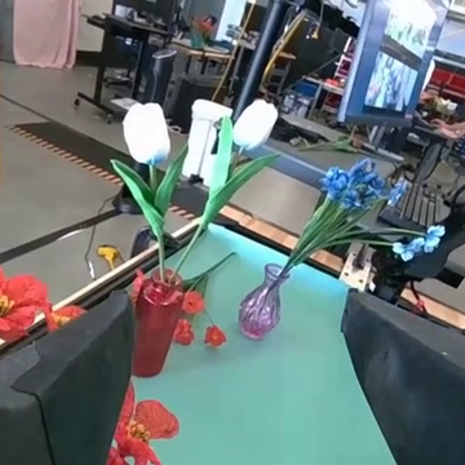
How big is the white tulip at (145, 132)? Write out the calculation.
True span ≈ 4.5 cm
Opposite edges: (140, 104), (152, 165)
Apparent span = √((152 − 140)² + (165 − 104)²) = 62 px
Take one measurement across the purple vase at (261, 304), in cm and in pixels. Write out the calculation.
True span ≈ 11.7 cm
Opposite edges: (254, 339), (270, 263)
Apparent span = √((270 − 254)² + (339 − 263)²) = 78 px
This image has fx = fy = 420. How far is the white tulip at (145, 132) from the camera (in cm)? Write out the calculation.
Depth = focal length × true span / apparent span = 420 × 4.5 / 62 = 30.5 cm
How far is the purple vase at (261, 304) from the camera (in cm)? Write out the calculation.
Depth = focal length × true span / apparent span = 420 × 11.7 / 78 = 63.0 cm
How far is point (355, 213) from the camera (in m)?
0.533
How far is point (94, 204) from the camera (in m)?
2.660
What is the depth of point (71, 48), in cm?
521.1
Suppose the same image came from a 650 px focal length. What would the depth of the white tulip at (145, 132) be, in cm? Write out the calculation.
Depth = focal length × true span / apparent span = 650 × 4.5 / 62 = 47.2 cm
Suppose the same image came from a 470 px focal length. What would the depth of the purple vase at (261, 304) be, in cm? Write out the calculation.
Depth = focal length × true span / apparent span = 470 × 11.7 / 78 = 70.5 cm
